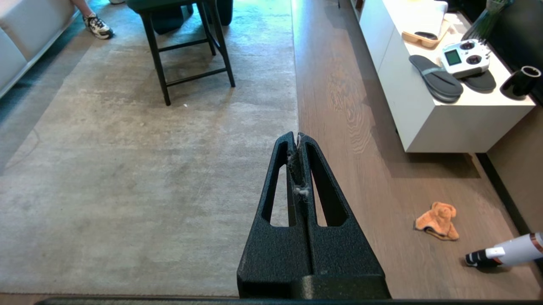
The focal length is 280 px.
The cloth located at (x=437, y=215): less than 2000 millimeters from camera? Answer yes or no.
Yes.

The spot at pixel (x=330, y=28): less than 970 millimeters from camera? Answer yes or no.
No.

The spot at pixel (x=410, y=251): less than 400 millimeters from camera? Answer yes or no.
No.

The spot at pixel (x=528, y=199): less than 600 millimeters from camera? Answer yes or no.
No.

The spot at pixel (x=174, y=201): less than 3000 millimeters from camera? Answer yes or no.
Yes.

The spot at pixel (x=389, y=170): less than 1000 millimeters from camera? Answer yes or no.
No.

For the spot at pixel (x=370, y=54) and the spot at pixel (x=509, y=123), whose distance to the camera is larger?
The spot at pixel (x=370, y=54).

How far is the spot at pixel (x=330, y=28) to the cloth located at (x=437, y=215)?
Approximately 1589 millimeters.

